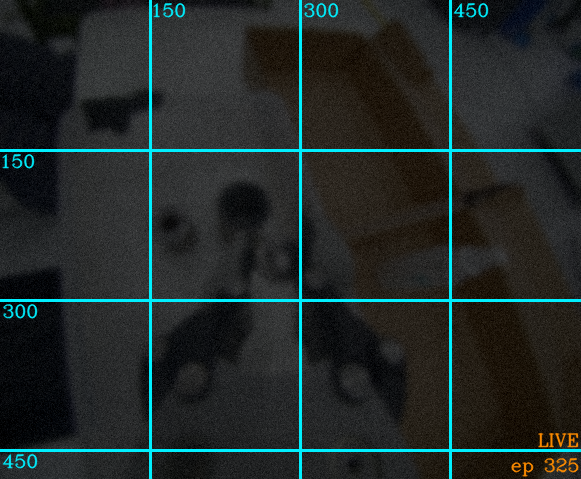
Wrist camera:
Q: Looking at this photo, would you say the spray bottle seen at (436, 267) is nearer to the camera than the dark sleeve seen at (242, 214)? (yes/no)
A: Yes
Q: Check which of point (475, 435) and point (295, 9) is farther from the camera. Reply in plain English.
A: My answer is point (295, 9).
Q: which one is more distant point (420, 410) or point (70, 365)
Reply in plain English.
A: Point (420, 410), it's more distant.
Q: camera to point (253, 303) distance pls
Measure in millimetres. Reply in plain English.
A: Roughly 245 mm from the viewpoint.
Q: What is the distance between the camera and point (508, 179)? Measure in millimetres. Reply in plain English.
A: About 1572 mm from the camera.
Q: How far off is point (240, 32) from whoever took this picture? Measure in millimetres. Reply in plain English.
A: Around 385 mm.
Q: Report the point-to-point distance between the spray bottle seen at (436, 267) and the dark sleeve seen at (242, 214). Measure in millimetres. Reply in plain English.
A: Approximately 202 mm.
